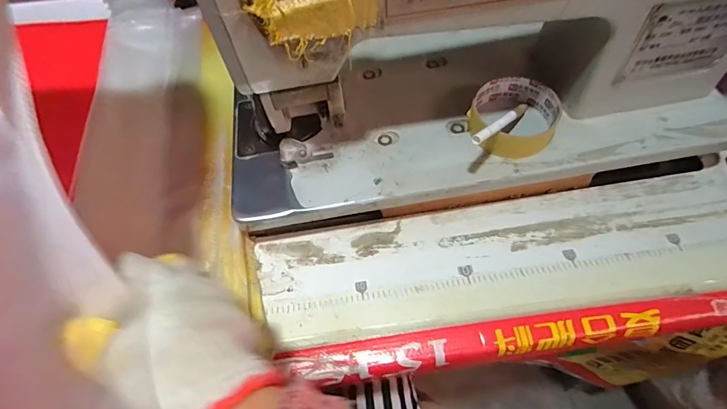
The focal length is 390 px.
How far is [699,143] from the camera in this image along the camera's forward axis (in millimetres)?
373

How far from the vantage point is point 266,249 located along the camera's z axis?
39.8 centimetres

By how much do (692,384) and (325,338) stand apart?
77.5 cm

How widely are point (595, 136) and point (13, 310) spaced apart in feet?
1.515

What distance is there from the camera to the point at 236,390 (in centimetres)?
18.8

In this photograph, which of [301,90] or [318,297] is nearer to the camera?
[301,90]

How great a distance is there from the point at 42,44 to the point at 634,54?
62.4cm

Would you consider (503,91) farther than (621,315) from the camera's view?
Yes

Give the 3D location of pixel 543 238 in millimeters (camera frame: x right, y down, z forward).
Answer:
(177, 33, 390)

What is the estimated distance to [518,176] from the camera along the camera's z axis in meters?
0.370

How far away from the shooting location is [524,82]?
39.2 cm

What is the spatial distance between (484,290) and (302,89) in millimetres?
243

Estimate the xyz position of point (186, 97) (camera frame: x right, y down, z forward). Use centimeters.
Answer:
(-21.9, -13.3, 48.3)

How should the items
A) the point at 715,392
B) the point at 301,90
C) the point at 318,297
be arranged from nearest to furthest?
the point at 301,90 < the point at 318,297 < the point at 715,392

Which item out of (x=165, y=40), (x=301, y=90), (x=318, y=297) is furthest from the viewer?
(x=165, y=40)

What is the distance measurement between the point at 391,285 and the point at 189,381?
0.715 ft

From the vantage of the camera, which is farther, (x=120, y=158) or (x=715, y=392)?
(x=715, y=392)

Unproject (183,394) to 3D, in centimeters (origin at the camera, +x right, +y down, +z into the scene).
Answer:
(-8.3, 8.8, 18.1)

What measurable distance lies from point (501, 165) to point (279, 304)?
247mm

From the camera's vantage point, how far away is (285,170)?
38.6cm

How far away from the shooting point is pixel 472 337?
13.41 inches

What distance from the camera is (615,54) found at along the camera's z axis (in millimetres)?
339

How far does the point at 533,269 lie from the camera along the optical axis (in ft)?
1.222
